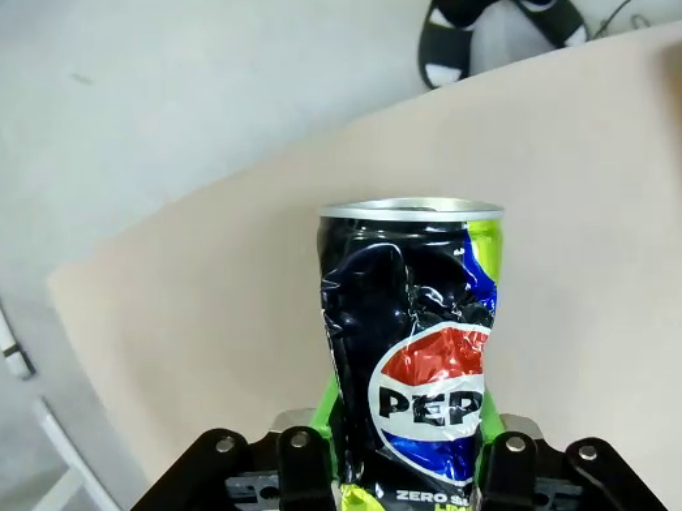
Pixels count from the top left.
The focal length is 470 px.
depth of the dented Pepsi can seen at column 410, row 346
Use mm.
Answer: 114
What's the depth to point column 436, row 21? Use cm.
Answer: 97.2
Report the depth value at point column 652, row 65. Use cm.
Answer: 17.1
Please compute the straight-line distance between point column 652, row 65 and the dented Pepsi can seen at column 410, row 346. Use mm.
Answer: 175
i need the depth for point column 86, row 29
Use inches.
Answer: 40.8
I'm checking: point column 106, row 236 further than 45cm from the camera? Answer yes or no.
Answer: yes
